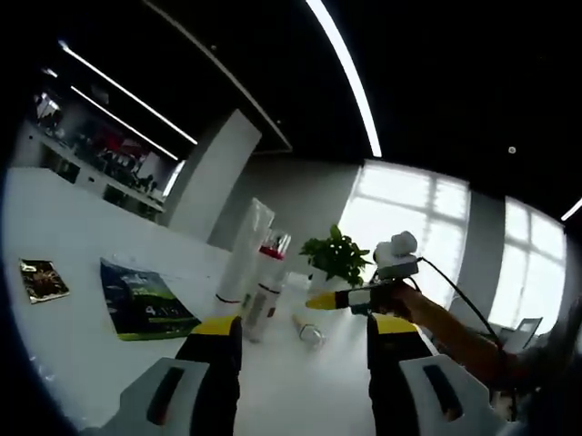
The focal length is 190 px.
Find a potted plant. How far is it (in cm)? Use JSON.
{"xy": [334, 256], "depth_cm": 92.7}
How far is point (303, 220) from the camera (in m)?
2.655
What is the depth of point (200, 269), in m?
0.458
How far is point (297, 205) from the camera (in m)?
2.760
